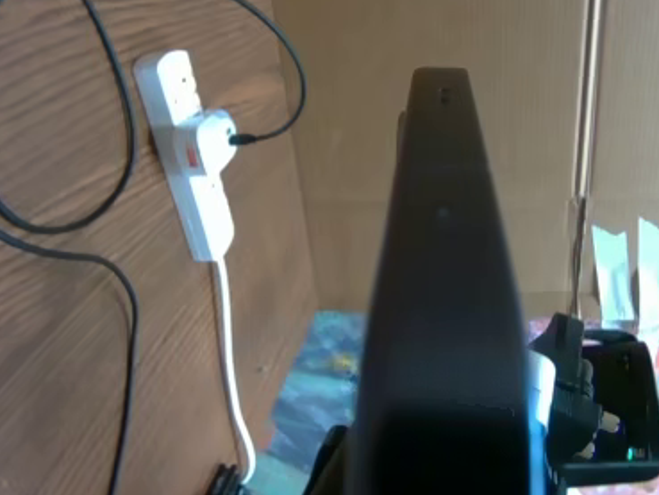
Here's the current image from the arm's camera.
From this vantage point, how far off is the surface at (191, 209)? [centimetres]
Looks like 57.2 centimetres.
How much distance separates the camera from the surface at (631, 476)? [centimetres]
I'd say 26.6 centimetres.
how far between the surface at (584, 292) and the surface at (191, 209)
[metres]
I get 0.641 metres.
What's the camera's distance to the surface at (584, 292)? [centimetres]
That's 89.8 centimetres.
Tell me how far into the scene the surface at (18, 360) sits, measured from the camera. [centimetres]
Roughly 39.4 centimetres.
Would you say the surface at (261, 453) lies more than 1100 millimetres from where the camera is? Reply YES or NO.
NO
